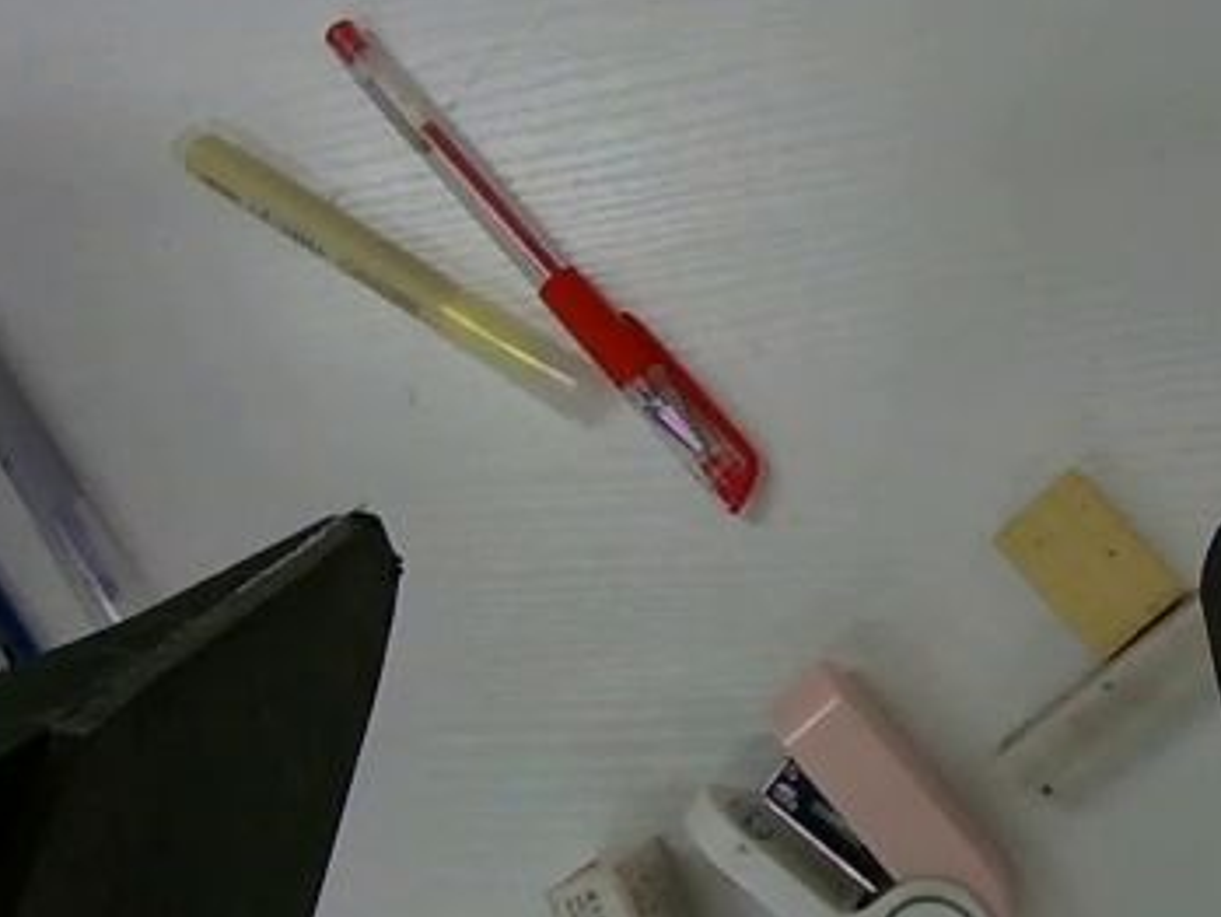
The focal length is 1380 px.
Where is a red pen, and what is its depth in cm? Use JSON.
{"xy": [617, 344], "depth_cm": 29.4}
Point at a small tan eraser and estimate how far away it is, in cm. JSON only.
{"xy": [1068, 540], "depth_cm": 26.9}
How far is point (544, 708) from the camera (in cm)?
29.5
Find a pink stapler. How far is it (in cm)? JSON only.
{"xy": [851, 845], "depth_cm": 26.1}
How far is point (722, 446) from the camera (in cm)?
29.0
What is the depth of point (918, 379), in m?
0.289
